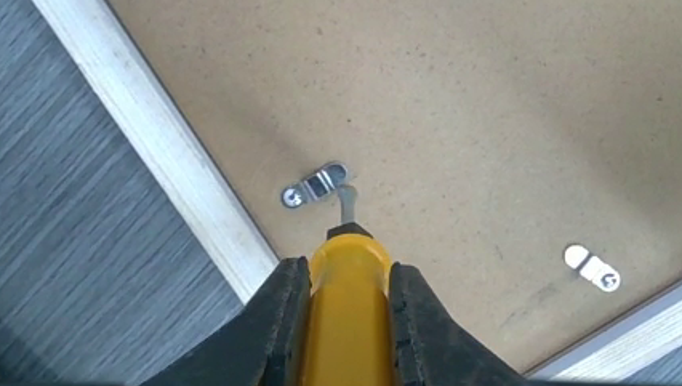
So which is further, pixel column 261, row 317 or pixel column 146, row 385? Pixel column 261, row 317
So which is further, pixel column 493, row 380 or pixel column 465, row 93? Pixel column 465, row 93
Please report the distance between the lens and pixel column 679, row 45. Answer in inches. 8.6 inches
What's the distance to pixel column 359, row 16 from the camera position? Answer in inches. 8.4 inches
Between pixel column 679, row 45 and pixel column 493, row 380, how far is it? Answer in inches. 7.0 inches
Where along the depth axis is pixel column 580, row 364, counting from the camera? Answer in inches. 9.2 inches
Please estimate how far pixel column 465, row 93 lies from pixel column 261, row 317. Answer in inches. 5.2 inches
